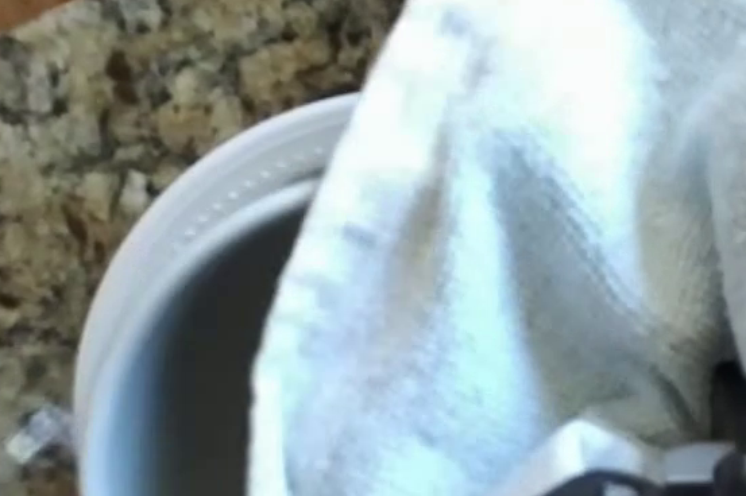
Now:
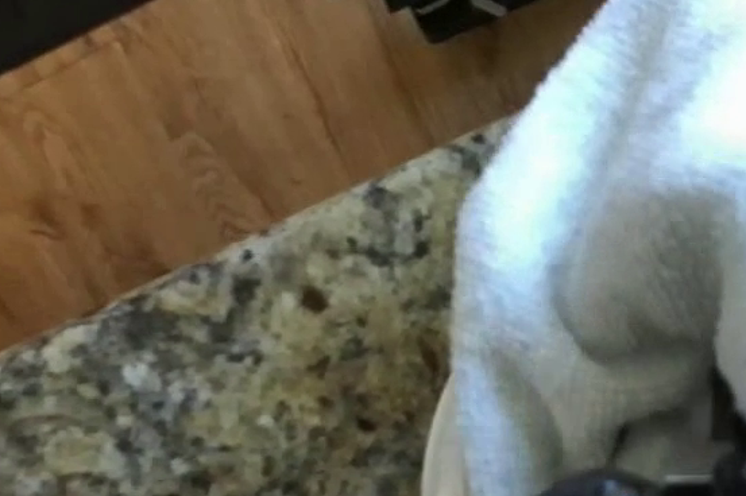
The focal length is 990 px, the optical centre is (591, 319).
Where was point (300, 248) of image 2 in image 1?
out of view
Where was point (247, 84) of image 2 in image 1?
out of view
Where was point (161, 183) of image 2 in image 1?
out of view
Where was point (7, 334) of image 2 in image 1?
out of view
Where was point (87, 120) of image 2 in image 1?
out of view
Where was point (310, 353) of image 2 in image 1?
out of view
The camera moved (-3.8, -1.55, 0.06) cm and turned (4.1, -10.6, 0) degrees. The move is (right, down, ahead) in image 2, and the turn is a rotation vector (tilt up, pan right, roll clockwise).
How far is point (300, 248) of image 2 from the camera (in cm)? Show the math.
Match in image 1: out of view, so can't triangulate
Depth by eye ~ 27.2 cm
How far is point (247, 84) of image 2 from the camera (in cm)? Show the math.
Match in image 1: out of view, so can't triangulate
Depth by eye ~ 117.5 cm
